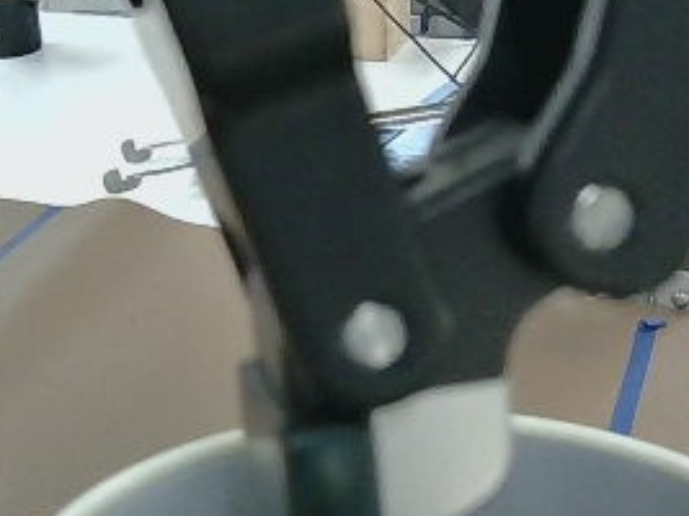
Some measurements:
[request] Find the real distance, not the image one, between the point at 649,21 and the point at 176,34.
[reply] 0.035 m.
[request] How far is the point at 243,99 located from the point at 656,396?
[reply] 0.545 m.
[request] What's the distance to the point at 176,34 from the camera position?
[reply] 0.078 m.
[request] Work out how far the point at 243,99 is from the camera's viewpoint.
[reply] 0.081 m.
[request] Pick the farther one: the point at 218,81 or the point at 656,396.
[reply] The point at 656,396.
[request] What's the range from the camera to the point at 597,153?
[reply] 0.091 m.
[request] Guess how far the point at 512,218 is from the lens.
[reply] 0.093 m.
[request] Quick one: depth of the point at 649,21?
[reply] 0.089 m.
